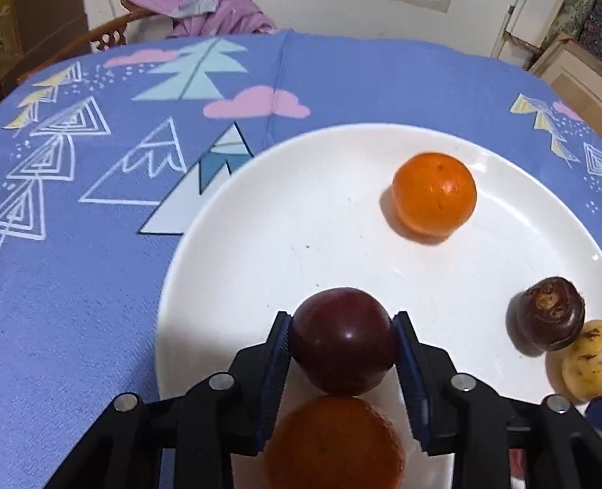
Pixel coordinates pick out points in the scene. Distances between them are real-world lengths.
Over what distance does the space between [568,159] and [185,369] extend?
0.42 meters

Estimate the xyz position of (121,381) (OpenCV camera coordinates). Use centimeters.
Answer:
(-8.5, 6.3, 12.5)

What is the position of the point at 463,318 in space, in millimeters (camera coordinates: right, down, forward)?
(83, 39, 150)

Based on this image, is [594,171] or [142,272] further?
[594,171]

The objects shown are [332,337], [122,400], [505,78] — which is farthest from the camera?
[505,78]

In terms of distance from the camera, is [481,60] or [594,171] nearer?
[594,171]

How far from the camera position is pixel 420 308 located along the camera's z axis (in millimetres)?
153

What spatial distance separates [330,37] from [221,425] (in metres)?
0.42

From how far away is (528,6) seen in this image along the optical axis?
2.654ft

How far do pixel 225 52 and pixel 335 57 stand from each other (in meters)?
0.12

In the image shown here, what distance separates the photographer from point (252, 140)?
22.3 centimetres

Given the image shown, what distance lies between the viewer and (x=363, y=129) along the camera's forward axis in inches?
7.34

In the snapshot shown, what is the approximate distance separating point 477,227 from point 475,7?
1.30 metres

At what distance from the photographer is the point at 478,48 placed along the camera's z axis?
1046 millimetres

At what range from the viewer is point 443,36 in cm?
102.0

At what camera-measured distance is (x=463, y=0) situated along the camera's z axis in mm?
881

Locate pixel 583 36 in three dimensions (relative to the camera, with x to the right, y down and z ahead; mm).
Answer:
(1212, -945, 789)

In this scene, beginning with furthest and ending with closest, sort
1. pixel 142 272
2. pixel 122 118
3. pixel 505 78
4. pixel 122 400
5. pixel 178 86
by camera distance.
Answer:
1. pixel 505 78
2. pixel 178 86
3. pixel 122 118
4. pixel 142 272
5. pixel 122 400

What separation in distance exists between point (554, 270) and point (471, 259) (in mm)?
67

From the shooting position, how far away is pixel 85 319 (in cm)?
14.0

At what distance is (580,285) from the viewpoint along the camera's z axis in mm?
153

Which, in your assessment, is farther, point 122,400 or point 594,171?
point 594,171

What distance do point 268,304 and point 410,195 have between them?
0.291ft
